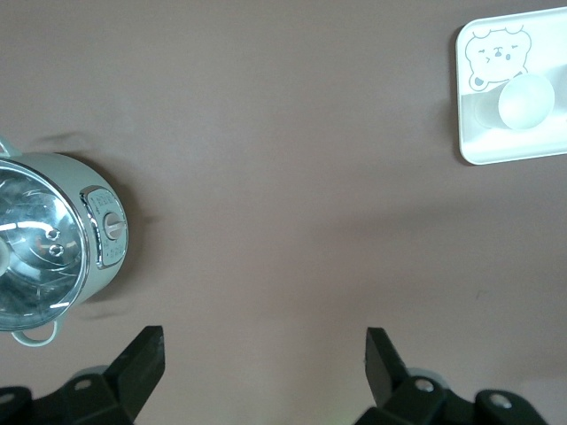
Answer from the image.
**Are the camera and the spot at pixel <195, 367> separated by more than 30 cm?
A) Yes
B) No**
A

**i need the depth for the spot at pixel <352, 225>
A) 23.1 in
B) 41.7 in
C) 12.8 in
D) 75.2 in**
A

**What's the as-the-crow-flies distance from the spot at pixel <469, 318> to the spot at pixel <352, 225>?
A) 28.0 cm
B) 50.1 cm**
A

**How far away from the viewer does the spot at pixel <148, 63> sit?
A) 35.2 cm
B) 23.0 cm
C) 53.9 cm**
C

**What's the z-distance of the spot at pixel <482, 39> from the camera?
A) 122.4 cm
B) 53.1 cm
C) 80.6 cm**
B

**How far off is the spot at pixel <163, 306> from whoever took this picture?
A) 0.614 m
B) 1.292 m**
A

